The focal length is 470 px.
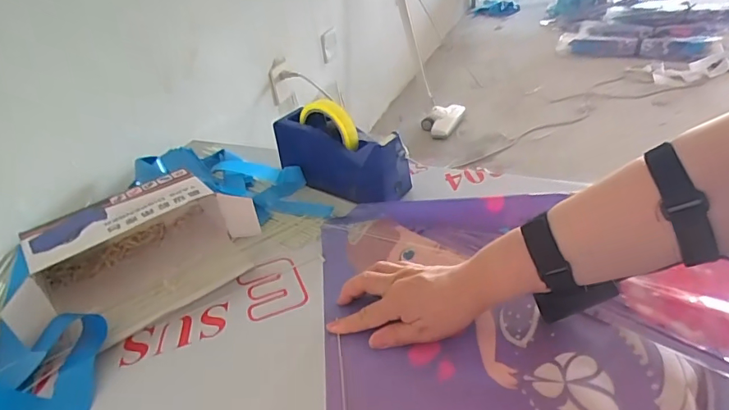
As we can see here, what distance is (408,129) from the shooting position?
175.7 cm

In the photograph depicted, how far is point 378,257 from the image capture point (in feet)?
1.887

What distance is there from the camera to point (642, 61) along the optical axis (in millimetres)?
1959

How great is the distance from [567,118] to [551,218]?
1433 mm

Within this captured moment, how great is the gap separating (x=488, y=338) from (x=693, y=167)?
0.737ft

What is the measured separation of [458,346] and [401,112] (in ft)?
4.843

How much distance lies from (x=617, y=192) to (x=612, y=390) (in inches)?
6.51

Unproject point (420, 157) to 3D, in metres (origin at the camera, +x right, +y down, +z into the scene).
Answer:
(0.195, -0.167, 1.637)

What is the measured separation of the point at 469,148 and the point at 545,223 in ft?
4.213

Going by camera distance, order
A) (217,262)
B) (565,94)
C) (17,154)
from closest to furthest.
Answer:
(217,262), (17,154), (565,94)

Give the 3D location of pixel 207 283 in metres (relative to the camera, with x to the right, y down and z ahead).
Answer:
(-0.186, 0.093, 0.557)

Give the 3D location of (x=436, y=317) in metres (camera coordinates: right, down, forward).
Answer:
(0.066, 0.104, 0.433)

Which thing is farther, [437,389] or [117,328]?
[117,328]

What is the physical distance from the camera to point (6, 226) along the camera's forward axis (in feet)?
2.945

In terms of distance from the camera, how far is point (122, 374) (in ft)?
1.535

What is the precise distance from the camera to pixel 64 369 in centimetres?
47.9

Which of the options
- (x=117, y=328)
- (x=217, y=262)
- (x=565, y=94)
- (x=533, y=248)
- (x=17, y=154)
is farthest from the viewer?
(x=565, y=94)

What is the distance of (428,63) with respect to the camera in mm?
2269

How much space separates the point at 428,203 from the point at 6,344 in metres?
0.504

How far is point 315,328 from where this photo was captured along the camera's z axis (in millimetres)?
493

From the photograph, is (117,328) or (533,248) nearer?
(533,248)

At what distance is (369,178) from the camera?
0.637 meters
